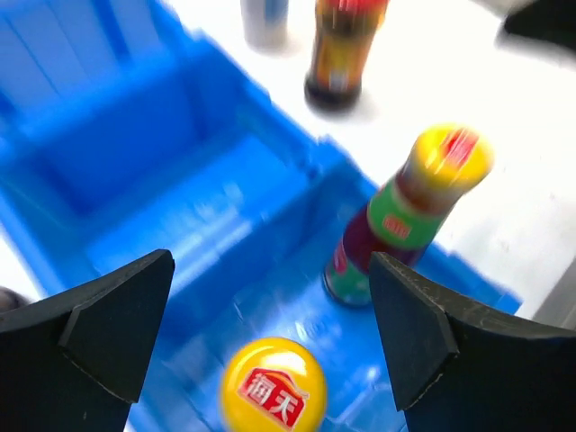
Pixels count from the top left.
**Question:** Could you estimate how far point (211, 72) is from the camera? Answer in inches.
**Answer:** 12.3 in.

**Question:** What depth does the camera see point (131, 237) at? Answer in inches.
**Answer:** 12.9 in.

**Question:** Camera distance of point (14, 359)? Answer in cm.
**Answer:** 6.5 cm.

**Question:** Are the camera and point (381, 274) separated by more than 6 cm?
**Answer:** Yes.

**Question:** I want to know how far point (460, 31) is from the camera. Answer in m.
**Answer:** 0.494 m.

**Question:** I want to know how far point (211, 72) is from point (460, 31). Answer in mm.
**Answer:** 388 mm.

